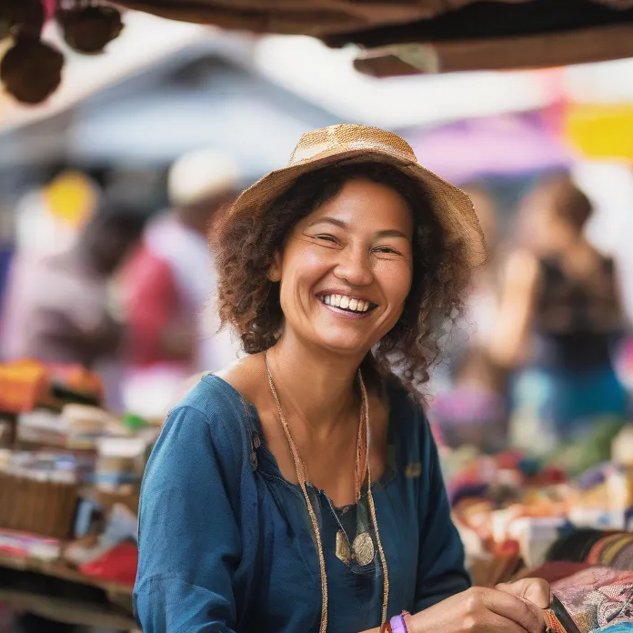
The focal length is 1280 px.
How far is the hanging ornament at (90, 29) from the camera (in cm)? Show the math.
Edges: (58, 26), (124, 26)
True size ≈ 16.8 cm
Apparent size = 124 − 58 = 66 px
Distance = focal length × true size / apparent size = 1280 × 16.8 / 66 = 325.8 cm
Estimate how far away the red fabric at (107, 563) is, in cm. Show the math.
Edges: (79, 566), (137, 566)
True size ≈ 15.5 cm
Apparent size = 137 − 79 = 58 px
Distance = focal length × true size / apparent size = 1280 × 15.5 / 58 = 342.1 cm
